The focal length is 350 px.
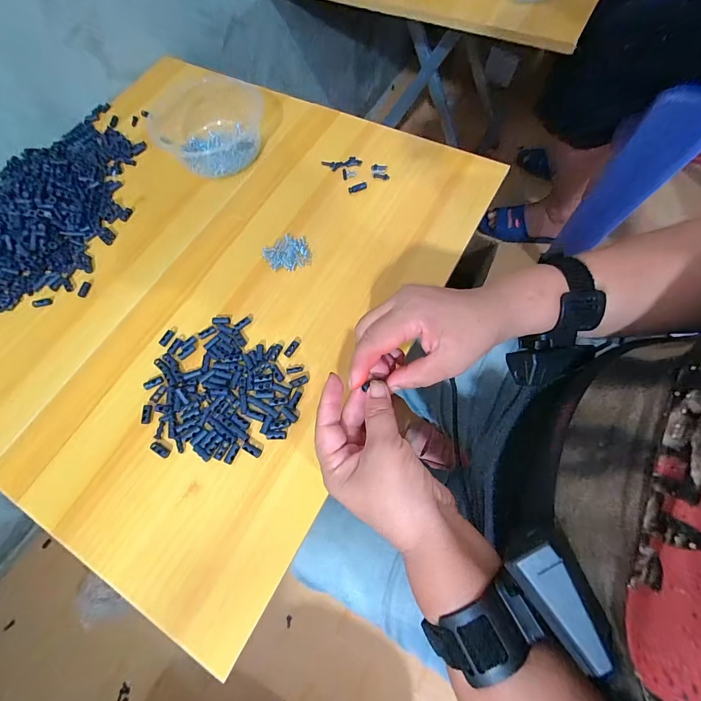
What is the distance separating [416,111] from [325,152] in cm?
86.1

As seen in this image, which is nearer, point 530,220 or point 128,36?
point 128,36

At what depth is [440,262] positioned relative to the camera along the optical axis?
40.2 cm

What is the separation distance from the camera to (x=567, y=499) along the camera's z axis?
229mm

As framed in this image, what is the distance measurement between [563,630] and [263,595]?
211 millimetres

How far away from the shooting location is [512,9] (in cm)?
55.5

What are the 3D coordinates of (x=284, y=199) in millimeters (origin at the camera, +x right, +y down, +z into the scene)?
(-82, -189, 440)

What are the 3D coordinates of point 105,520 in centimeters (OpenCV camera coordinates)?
(-21.5, 14.9, 31.0)

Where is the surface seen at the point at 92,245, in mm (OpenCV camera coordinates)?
(-309, -126, 422)

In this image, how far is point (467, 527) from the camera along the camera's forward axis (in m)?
0.244

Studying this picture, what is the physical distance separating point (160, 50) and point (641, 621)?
842 mm

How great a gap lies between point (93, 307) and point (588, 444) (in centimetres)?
48.3

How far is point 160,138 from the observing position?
1.566 ft

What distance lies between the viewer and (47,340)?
38.2 cm

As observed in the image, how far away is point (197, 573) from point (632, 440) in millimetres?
333

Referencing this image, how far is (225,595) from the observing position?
284 mm

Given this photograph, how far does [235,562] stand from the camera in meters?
0.295

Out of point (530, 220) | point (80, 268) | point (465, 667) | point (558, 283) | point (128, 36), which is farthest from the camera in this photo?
point (530, 220)

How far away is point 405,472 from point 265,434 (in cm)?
15.1

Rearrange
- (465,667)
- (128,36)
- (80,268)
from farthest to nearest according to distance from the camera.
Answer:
(128,36)
(80,268)
(465,667)

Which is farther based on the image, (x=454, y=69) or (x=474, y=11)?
(x=454, y=69)

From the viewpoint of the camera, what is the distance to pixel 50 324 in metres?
0.387

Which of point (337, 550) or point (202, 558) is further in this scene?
point (337, 550)
